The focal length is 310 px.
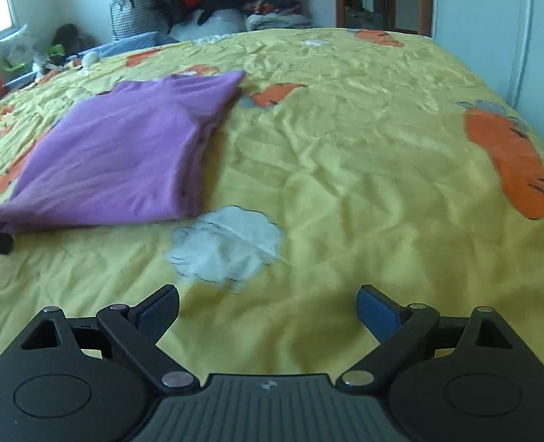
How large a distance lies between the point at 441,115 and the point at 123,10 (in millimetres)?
2101

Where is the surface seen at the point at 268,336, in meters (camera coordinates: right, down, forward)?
(-0.001, 0.056, 0.141)

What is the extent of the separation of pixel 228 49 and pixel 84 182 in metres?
0.480

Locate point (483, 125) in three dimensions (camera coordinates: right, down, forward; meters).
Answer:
(0.229, -0.103, 0.264)

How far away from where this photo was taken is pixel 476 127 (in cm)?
26.0

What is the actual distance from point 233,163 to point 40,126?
0.439 meters

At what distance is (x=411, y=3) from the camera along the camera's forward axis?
2849mm

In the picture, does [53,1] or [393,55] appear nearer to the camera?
[393,55]

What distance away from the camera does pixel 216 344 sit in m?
0.142

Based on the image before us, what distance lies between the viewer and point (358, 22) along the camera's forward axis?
10.471 feet

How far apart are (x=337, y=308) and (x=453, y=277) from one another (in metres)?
0.070

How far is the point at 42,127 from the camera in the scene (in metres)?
0.405

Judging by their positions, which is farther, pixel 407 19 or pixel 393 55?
pixel 407 19

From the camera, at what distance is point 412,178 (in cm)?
21.2

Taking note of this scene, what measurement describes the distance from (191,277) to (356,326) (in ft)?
0.311

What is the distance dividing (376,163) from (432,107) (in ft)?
0.499

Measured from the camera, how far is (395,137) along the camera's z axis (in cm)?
25.6

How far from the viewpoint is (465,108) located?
0.297 meters

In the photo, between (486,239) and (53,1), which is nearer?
(486,239)

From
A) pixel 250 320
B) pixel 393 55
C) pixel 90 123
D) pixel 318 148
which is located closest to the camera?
pixel 250 320

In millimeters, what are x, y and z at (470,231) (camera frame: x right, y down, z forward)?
(129, 7, 169)

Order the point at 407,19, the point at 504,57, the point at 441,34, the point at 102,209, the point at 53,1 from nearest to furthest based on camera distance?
the point at 102,209 → the point at 504,57 → the point at 441,34 → the point at 53,1 → the point at 407,19

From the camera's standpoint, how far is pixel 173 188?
0.201 meters
